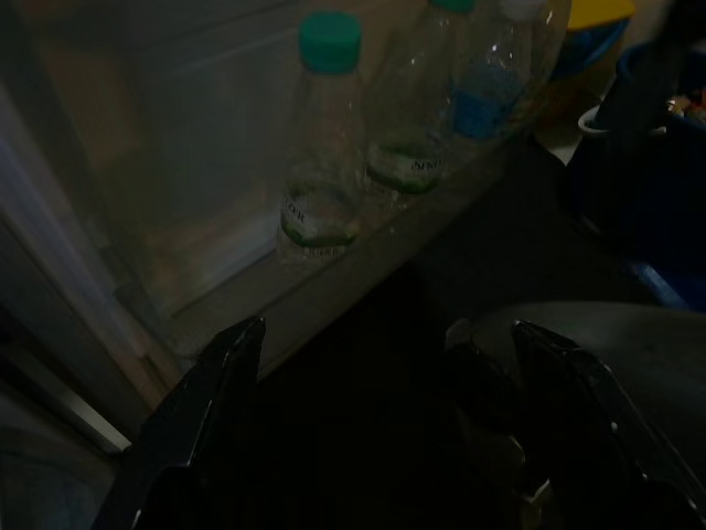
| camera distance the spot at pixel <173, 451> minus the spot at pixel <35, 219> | -15.4 cm |
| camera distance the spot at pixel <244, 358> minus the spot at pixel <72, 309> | -20.8 cm |
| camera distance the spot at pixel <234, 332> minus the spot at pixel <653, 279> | -75.6 cm |
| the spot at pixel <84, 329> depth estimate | 32.4 cm |
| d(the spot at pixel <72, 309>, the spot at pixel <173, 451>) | 28.5 cm |
